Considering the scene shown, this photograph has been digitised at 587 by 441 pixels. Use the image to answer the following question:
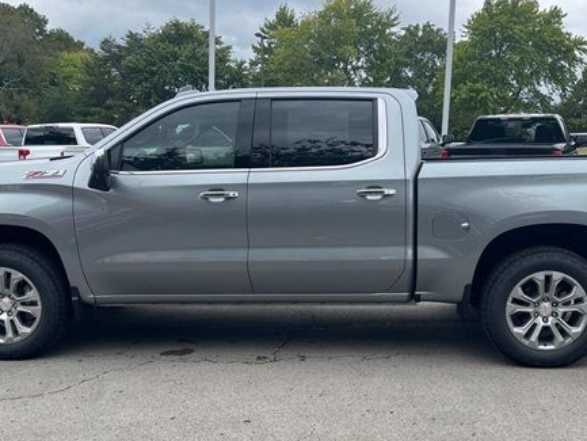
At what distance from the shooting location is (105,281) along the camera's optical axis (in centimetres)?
531

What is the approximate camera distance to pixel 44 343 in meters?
5.38

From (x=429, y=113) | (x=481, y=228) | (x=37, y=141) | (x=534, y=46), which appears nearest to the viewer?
(x=481, y=228)

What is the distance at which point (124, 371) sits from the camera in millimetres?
5164

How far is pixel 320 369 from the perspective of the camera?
201 inches

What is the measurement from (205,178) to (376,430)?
86.3 inches

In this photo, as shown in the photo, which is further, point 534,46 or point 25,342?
point 534,46

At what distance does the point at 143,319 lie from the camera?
669cm

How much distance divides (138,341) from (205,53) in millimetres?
42284

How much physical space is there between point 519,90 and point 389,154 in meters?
47.0

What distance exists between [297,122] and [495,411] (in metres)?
2.43

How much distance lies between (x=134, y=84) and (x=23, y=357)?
44.3 meters

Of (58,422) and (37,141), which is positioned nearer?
(58,422)

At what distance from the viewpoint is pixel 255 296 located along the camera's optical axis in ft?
17.4

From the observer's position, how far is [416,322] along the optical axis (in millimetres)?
6457

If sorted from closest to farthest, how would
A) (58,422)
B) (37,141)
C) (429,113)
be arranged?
1. (58,422)
2. (37,141)
3. (429,113)

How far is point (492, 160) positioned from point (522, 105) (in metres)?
47.2

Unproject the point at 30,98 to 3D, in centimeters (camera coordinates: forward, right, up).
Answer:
(6299, -2239, 1038)

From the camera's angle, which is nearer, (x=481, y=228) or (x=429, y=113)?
(x=481, y=228)

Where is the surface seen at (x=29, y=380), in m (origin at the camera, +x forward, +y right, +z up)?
(4.98, -1.80, -1.09)

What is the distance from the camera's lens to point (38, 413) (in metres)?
4.37

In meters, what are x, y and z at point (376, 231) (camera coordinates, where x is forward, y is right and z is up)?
(5.10, 0.58, -0.08)

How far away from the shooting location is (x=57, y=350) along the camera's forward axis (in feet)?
18.6
